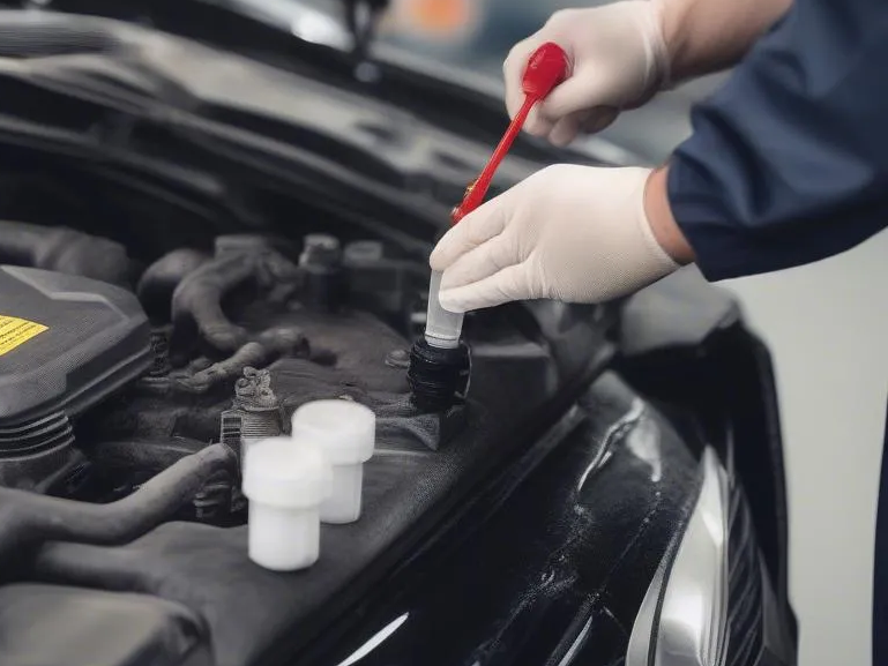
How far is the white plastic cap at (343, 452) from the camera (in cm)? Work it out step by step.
Edge pixels: (333, 399), (333, 524)
True size: about 8.1 cm
Size in pixels = 524 - 399 = 125 px
Focal length: about 1290 px
Depth = focal length * true size / size in pixels = 1290 * 8.1 / 125 = 83.6 cm
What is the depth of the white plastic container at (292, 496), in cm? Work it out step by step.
Edge pixels: (286, 436), (286, 571)
True size: about 8.1 cm
Size in pixels = 571 - 436 = 135 px
Depth = focal length * true size / size in pixels = 1290 * 8.1 / 135 = 77.4 cm
